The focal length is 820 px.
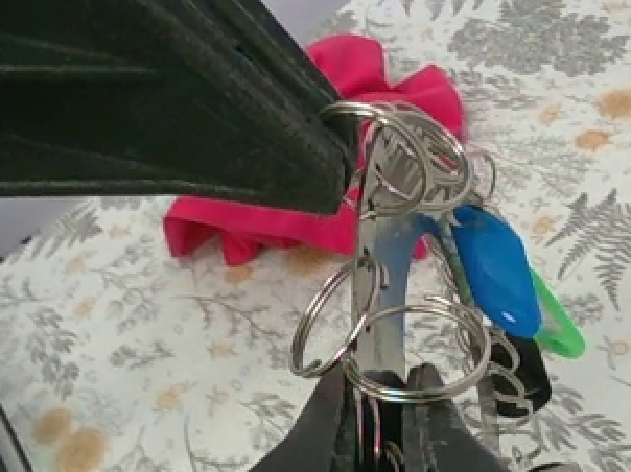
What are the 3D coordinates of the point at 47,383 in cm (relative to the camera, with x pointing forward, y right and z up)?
(59.7, -19.1, -10.6)

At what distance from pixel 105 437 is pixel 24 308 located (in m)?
0.18

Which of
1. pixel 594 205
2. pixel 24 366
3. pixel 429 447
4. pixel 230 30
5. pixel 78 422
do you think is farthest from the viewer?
pixel 24 366

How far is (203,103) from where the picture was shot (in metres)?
0.13

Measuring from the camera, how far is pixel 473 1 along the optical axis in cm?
71.9

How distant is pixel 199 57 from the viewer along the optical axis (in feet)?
0.41

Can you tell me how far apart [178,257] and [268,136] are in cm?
51.2

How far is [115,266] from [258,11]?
550 mm

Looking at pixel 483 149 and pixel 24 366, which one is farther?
pixel 24 366

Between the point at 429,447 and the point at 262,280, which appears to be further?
the point at 262,280

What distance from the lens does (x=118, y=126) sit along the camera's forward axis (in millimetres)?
140

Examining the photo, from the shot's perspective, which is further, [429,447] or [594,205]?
[594,205]

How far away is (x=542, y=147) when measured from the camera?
22.03 inches

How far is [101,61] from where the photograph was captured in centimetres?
12.9

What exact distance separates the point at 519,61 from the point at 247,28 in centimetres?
54.3

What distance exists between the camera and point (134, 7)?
0.12 m

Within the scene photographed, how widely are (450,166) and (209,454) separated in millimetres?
389

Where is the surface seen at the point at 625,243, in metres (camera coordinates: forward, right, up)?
(0.476, 0.186, -0.004)

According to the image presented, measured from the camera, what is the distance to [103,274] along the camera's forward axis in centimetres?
65.7

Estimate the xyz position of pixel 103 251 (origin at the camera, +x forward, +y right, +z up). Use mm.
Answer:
(679, -170, -14)

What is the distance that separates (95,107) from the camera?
0.14 metres

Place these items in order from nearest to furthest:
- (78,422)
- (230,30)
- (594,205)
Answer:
(230,30)
(594,205)
(78,422)

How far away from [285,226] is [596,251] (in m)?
0.20
